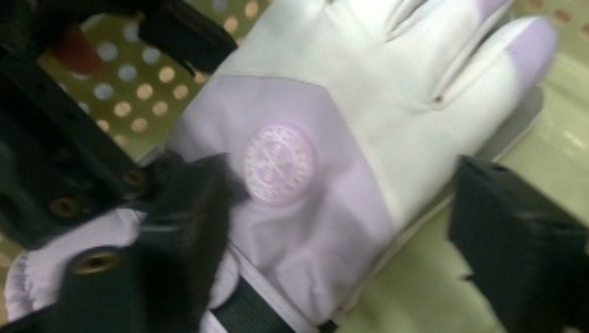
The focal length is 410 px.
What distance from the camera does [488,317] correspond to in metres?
0.165

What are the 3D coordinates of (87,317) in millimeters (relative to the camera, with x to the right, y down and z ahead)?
(-28, 20, 55)

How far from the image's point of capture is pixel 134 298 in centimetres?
5.8

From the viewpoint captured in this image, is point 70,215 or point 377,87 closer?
point 70,215

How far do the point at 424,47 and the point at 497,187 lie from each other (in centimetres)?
7.6

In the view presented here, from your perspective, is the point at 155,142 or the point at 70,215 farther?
the point at 155,142

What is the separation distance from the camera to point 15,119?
106 mm

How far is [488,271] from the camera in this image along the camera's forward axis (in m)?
0.084

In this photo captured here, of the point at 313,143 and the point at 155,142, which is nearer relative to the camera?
the point at 313,143

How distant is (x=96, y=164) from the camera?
0.113 meters

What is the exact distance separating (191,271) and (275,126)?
7.8cm

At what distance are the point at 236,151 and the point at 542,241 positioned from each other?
0.332 ft

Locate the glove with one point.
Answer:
(345, 130)

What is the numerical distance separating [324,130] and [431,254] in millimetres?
82

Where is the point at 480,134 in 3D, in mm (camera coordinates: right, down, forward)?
(65, -11, 142)

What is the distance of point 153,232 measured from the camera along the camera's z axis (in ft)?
0.225

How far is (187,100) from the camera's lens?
0.237 metres

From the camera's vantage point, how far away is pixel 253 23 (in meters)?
0.232
